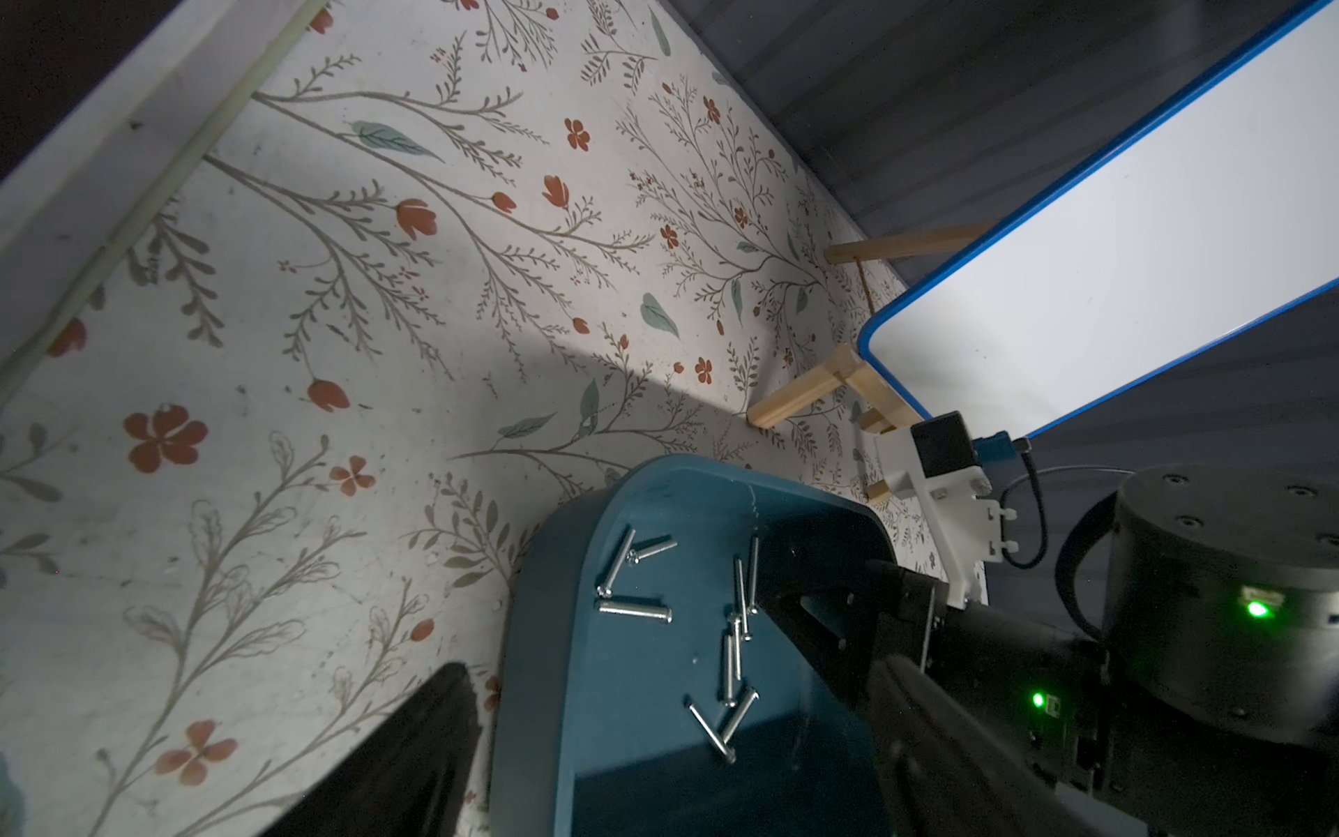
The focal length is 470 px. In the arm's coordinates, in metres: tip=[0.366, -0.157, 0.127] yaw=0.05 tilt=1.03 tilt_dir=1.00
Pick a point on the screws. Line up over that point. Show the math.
Screws: at (633, 610)
Going straight down, the gripper lands at: (460, 635)
Offset right in the picture ≈ 0.076 m
Offset up in the picture ≈ 0.004 m
Picture right, in the arm's axes = (cos(yaw), sin(yaw)) = (cos(0.05), sin(0.05)) = (0.999, 0.050)
Picture up, in the arm's axes = (-sin(yaw), cos(yaw)) = (-0.050, 0.999)
Move = offset right × picture right + offset up × picture up = 0.076 × (0.999, 0.050) + 0.004 × (-0.050, 0.999) = (0.076, 0.008) m
Target = tip + move = (0.366, -0.157) + (0.076, 0.008) = (0.442, -0.149) m
Distance to move = √(0.076² + 0.008²) = 0.076 m
Lined up before the move (within 0.02 m)? 0.076 ≥ 0.02, so no
